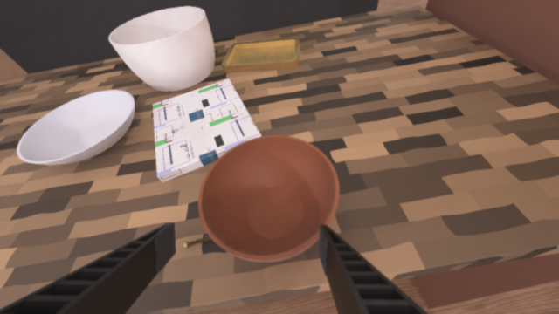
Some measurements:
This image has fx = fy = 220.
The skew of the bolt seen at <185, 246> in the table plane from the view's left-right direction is 15°.
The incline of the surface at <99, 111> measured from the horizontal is 40°.
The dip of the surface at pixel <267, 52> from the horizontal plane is 0°.
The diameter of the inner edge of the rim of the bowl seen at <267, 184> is 10.7 cm.
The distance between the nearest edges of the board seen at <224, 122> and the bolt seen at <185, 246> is 8.6 cm.
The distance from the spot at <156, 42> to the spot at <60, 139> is 20.1 cm.
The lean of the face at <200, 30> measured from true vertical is 1°.
